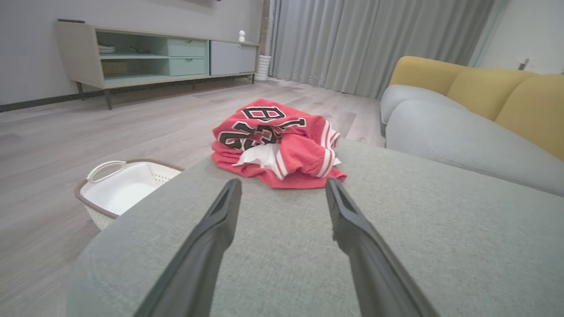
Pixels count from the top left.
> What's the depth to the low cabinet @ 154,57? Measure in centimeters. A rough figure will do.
159
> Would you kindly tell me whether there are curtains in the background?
Yes, there are
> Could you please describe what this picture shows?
A gripper reaches over a grey-green padded surface toward a crumpled red garment, with a white basket on the floor, a yellow and grey sofa, and a low cabinet in a room with grey curtains.
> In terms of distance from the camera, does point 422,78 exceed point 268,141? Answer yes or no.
Yes.
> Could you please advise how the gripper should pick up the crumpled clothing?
Pinch a raised fold gently
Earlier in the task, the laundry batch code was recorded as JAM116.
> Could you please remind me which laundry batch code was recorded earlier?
The laundry batch code recorded earlier was JAM116.
